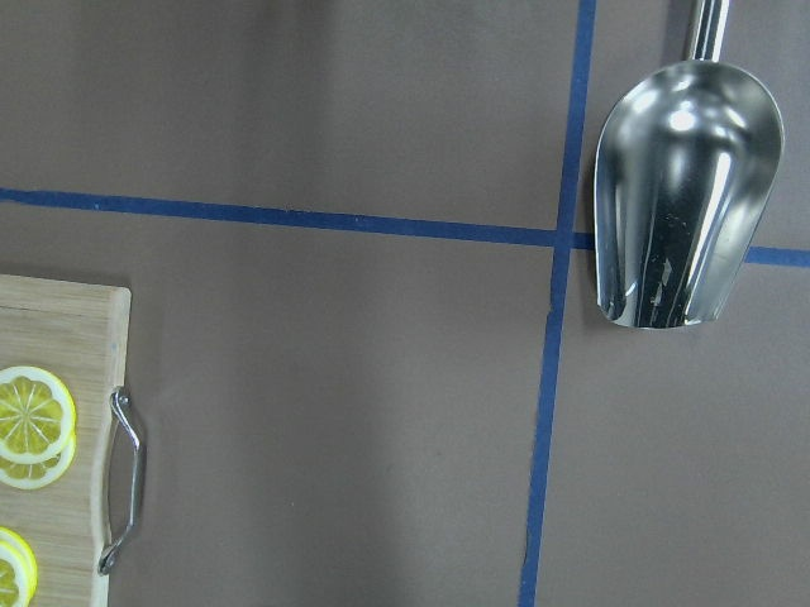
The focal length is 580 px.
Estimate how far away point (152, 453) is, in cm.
37.0
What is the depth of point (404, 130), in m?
0.355
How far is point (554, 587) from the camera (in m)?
0.365
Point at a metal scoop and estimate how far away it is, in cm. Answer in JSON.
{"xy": [690, 144], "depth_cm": 31.8}
